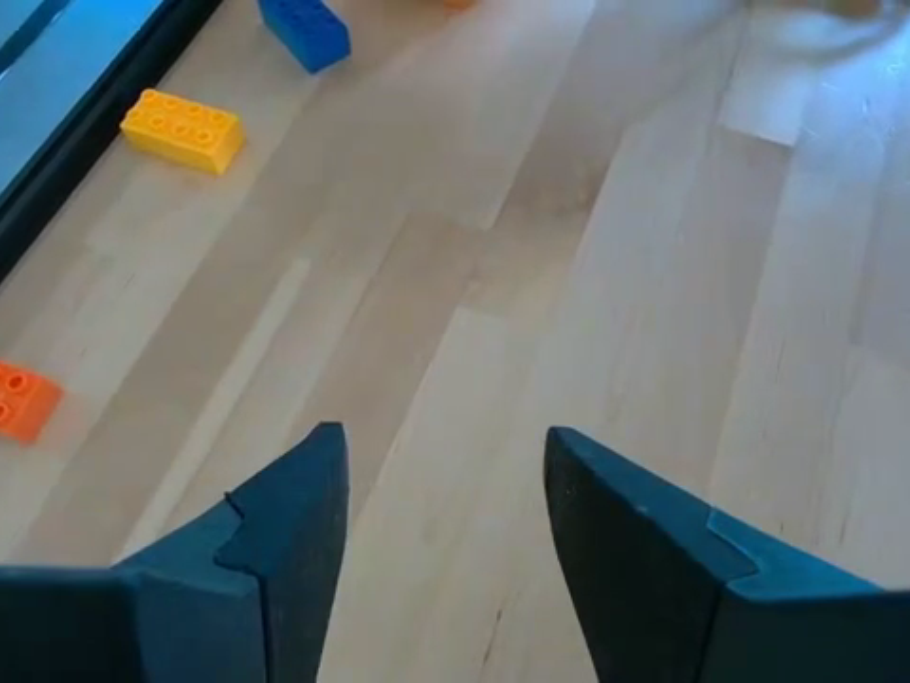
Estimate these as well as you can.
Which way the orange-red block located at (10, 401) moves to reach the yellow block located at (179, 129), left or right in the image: right.
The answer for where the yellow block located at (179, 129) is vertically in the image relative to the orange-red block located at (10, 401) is up.
